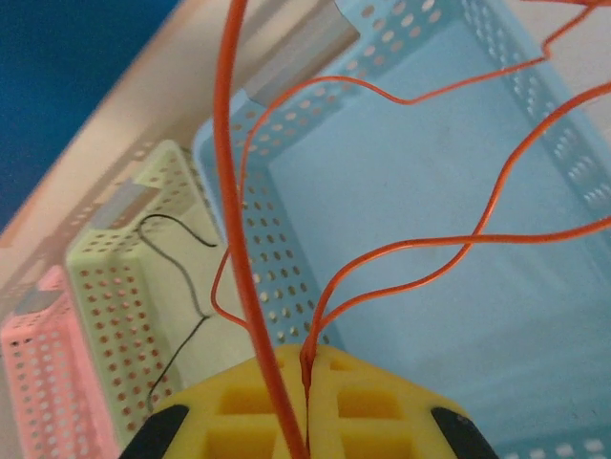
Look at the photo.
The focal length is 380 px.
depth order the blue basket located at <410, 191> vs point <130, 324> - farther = Point <130, 324>.
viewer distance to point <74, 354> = 53.7 cm.
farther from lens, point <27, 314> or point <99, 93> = Point <27, 314>.
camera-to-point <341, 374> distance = 7.5 cm.
